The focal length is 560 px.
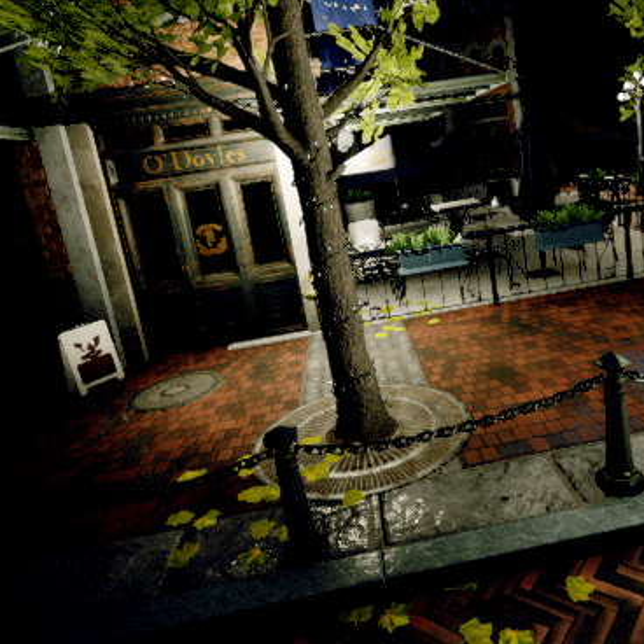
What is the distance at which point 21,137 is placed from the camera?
7123 millimetres

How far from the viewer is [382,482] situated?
407 centimetres

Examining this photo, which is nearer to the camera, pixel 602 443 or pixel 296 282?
pixel 602 443

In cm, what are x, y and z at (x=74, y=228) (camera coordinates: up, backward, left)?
(122, -746, 302)

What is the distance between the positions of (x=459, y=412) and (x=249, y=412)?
2132mm

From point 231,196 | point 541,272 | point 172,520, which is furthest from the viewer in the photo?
point 541,272

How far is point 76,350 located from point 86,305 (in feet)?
2.41

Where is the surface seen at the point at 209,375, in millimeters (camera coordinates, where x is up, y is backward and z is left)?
(-595, -7063, 1286)

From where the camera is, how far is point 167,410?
249 inches

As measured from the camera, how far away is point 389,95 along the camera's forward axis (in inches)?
222

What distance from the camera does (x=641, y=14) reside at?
1709cm

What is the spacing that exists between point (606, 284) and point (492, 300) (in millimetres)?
1651

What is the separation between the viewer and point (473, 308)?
299 inches

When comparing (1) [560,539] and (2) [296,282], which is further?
(2) [296,282]

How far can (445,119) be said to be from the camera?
22.4 meters

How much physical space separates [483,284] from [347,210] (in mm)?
9596

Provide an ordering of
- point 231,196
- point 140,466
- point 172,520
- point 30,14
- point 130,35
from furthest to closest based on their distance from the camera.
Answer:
point 231,196 → point 140,466 → point 172,520 → point 130,35 → point 30,14

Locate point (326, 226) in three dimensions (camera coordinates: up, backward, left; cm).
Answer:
(75, -433, -5)

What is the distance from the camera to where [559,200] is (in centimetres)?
1065

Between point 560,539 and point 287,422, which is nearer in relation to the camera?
point 560,539

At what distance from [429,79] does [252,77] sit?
69.6 feet

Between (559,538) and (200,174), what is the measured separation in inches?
241

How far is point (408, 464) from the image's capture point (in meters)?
4.20
